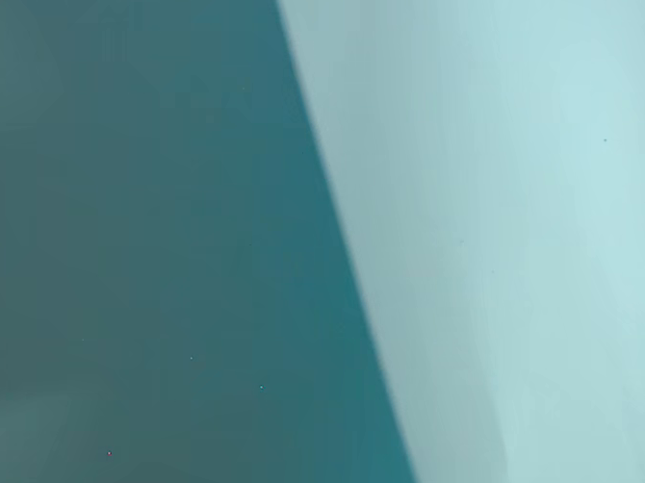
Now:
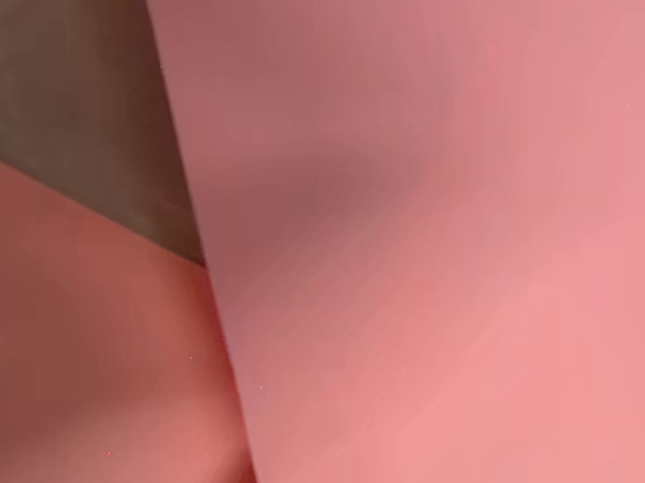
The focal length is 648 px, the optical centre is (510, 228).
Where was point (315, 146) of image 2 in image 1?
out of view
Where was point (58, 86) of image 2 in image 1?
out of view
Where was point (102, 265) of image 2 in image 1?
out of view
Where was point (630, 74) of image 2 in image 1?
out of view
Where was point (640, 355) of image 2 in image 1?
out of view
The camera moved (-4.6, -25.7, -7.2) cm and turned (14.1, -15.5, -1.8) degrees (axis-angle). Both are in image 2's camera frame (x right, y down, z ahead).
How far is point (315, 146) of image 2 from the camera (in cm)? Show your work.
Match in image 1: out of view, so can't triangulate
Depth by eye ≈ 14.2 cm
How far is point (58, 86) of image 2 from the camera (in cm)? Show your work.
Match in image 1: out of view, so can't triangulate
Depth by eye ≈ 11.4 cm
